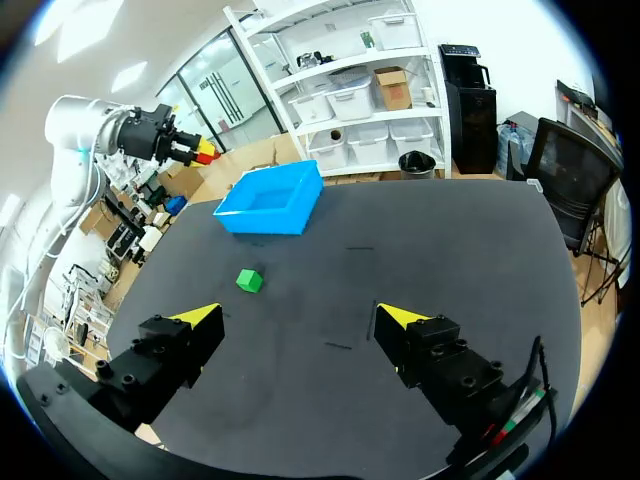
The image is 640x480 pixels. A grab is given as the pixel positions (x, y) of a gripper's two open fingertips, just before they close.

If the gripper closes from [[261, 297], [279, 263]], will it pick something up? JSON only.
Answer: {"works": false, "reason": "misses"}

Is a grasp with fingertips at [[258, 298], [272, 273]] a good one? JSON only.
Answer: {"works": false, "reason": "misses"}

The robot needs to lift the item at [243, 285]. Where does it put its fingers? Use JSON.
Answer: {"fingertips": [[243, 296], [259, 270]]}

